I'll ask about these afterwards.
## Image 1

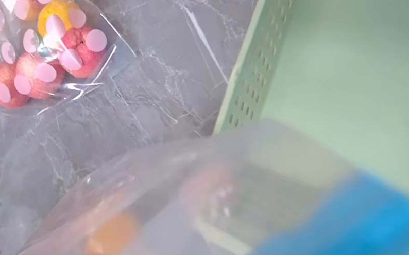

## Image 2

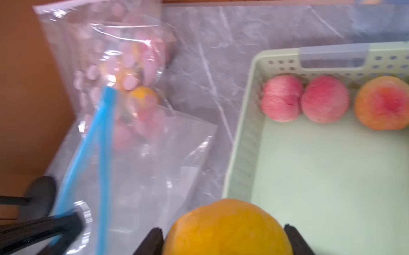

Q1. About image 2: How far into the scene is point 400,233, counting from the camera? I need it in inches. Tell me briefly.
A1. Looks like 9.1in.

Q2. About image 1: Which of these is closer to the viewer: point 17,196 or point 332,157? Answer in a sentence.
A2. I'd say point 332,157.

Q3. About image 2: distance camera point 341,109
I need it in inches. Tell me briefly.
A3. 10.5in or so.

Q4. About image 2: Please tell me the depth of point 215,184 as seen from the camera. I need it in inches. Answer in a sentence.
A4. I'd say 14.2in.

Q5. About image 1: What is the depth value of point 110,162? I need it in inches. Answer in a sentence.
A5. It's 15.7in away.

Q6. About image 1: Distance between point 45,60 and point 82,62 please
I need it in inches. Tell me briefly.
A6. Looks like 1.9in.

